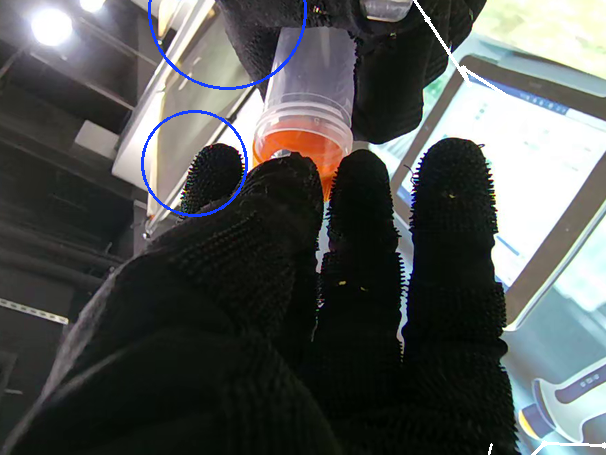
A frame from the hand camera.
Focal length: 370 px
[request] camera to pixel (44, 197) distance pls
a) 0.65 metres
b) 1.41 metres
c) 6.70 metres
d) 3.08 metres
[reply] d
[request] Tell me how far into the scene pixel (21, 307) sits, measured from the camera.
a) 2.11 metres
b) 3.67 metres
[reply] a
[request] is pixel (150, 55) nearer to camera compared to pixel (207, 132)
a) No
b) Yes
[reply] a
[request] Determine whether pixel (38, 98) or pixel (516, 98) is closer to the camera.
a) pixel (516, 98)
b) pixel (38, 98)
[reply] a
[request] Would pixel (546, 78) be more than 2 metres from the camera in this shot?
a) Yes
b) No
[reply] b
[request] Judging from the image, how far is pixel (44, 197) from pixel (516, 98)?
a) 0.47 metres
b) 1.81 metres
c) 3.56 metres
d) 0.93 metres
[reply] c
